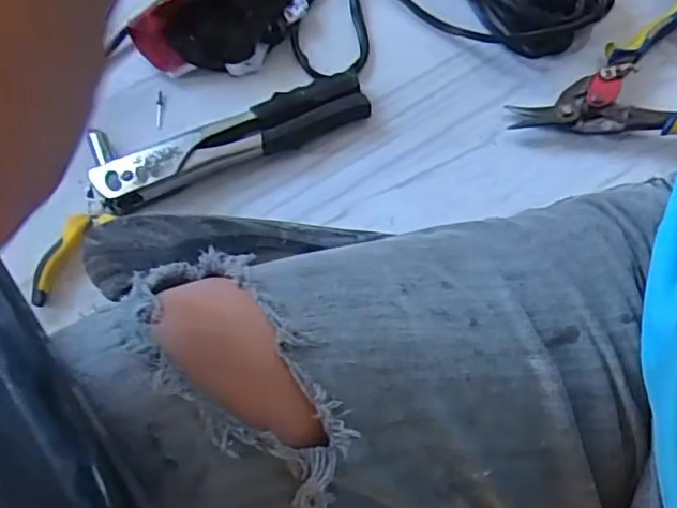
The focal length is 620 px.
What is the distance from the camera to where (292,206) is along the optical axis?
53.6 centimetres

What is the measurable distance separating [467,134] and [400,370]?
0.376m

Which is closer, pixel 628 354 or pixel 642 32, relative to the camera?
pixel 628 354

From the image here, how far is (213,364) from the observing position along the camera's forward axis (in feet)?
0.686

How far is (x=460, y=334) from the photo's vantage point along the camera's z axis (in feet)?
0.844

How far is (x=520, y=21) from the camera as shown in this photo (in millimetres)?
572

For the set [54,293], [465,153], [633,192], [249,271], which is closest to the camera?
[249,271]

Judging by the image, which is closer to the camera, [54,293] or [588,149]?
[54,293]

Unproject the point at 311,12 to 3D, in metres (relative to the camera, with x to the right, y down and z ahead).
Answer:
(-0.027, -0.235, 0.606)

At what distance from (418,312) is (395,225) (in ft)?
0.953

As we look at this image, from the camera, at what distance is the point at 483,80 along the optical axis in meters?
0.591

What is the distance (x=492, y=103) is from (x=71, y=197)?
387mm

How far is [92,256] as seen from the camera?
40.6cm

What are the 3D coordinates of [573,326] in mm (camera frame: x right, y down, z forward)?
(106, 33, 280)

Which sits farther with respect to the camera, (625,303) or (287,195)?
(287,195)

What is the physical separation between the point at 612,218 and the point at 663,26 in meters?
0.370

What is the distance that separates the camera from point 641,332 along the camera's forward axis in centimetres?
28.3

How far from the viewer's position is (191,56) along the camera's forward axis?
57.2 cm

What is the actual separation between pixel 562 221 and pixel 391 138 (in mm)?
259

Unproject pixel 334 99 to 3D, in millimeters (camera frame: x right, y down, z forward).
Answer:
(-3, -138, 554)

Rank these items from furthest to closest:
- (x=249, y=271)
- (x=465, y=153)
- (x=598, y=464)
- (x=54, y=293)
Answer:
1. (x=465, y=153)
2. (x=54, y=293)
3. (x=598, y=464)
4. (x=249, y=271)

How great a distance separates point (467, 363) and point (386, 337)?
0.127 feet

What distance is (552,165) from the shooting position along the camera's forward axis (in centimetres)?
56.3
